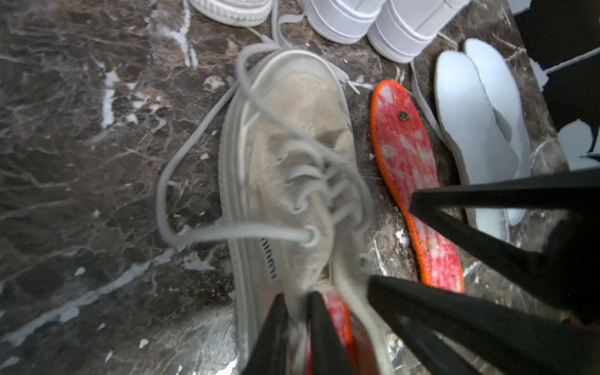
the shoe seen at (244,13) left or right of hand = left
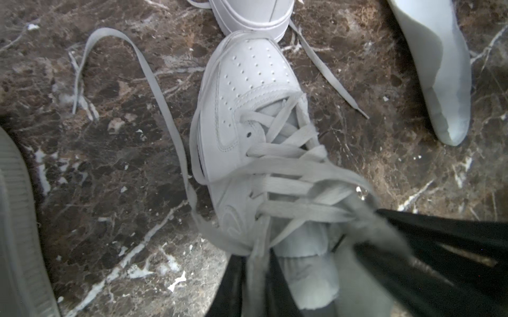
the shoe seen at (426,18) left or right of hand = right
